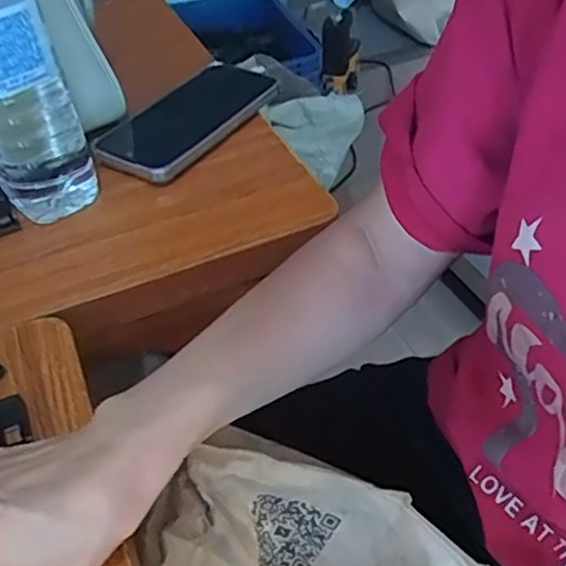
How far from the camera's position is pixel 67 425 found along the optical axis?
1.143ft

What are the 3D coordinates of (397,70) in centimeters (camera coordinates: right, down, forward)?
(31.3, -57.7, 174.9)

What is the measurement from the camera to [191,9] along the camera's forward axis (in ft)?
4.55

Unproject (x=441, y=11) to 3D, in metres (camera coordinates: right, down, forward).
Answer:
(0.450, -0.768, 1.818)

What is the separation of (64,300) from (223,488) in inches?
6.15

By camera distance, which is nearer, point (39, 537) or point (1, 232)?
point (39, 537)

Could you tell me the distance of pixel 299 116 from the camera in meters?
1.00

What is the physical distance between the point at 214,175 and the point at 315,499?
255 millimetres

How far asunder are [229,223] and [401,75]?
1449mm

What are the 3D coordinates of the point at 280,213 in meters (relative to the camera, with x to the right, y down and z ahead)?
(-0.001, -0.050, 0.468)

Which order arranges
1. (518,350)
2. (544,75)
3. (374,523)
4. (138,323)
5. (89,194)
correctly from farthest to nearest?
(89,194)
(138,323)
(374,523)
(518,350)
(544,75)

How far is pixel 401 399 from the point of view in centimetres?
47.9

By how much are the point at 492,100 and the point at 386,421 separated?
0.28 meters

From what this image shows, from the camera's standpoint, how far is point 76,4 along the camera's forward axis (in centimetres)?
51.8

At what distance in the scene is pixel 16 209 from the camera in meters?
0.48

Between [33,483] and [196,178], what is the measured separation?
0.30 metres

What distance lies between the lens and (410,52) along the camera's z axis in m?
1.82

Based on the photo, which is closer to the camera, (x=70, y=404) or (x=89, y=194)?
(x=70, y=404)

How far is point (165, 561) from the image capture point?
0.38 m

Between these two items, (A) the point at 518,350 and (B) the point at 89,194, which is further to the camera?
(B) the point at 89,194

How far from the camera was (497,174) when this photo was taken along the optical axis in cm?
27.9

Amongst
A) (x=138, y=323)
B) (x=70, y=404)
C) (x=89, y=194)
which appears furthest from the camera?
(x=89, y=194)

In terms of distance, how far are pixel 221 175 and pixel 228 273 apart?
96mm
